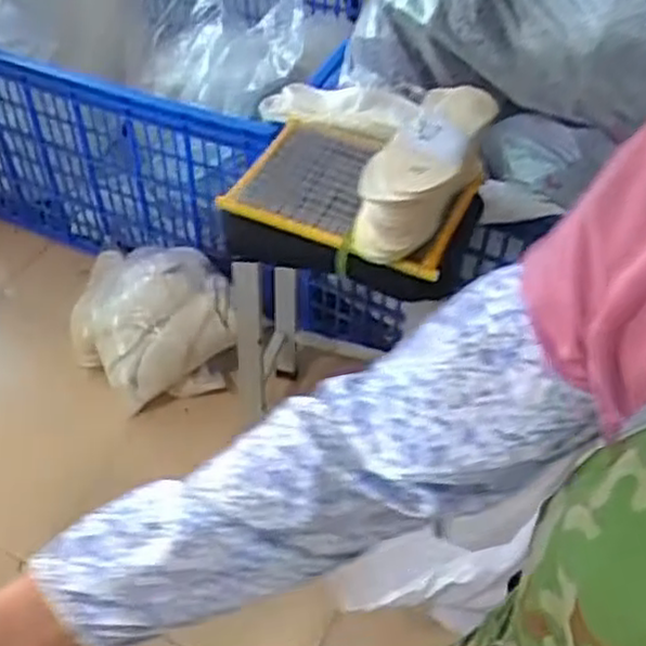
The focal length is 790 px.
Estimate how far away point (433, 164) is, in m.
1.040
